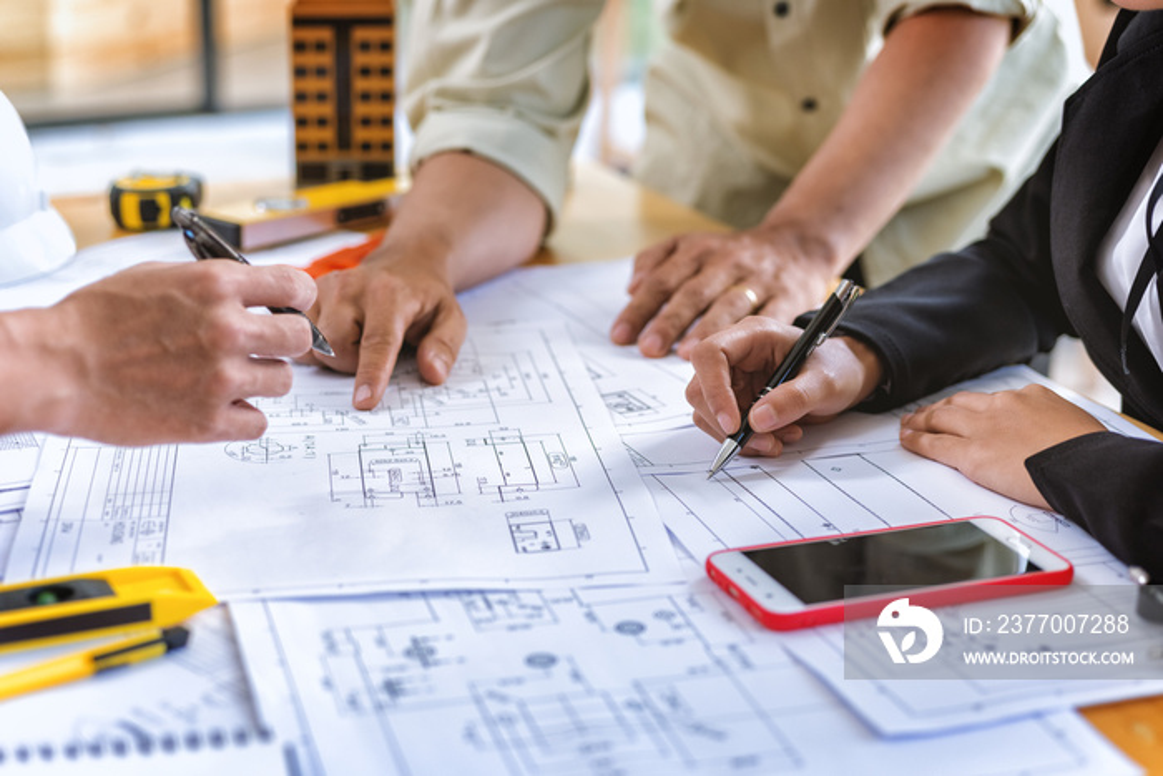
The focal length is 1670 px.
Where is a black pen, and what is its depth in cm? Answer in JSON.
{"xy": [793, 361], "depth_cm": 87.9}
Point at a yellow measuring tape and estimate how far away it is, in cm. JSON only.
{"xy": [152, 198], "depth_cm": 117.5}
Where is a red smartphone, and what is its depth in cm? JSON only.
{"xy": [889, 567], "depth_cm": 73.9}
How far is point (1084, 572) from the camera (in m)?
0.754
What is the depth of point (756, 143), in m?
1.333
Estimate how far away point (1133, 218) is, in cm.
90.6
